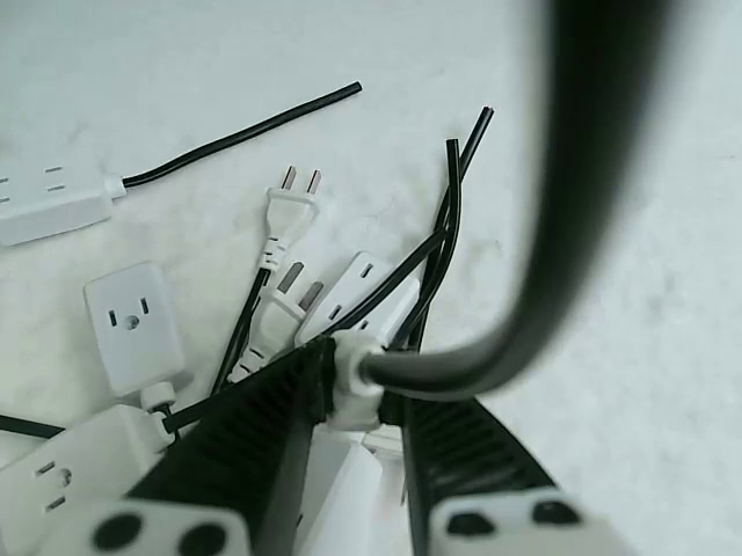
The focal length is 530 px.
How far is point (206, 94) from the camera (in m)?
0.293
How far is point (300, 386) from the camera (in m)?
0.112
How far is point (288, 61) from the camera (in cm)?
30.2
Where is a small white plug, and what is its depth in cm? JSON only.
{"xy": [292, 211], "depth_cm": 24.3}
